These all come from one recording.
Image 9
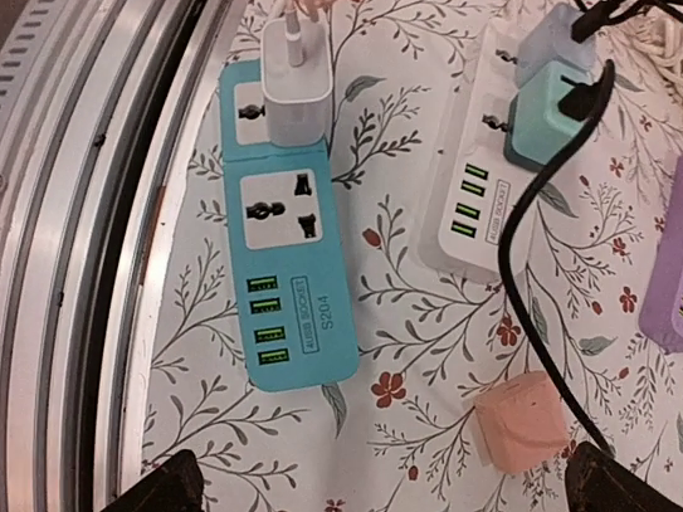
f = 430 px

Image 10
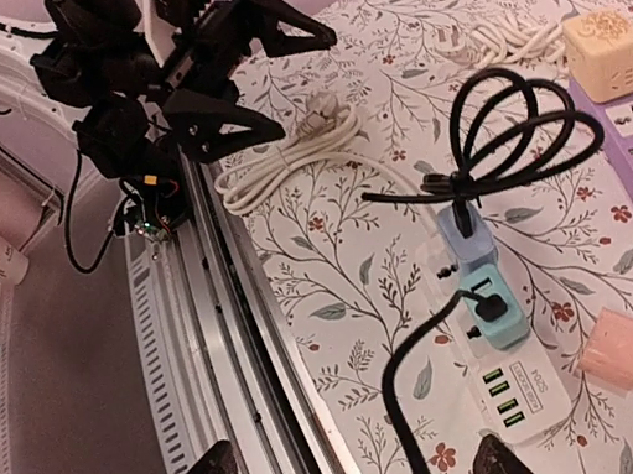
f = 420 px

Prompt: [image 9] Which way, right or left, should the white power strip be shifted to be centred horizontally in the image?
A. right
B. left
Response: B

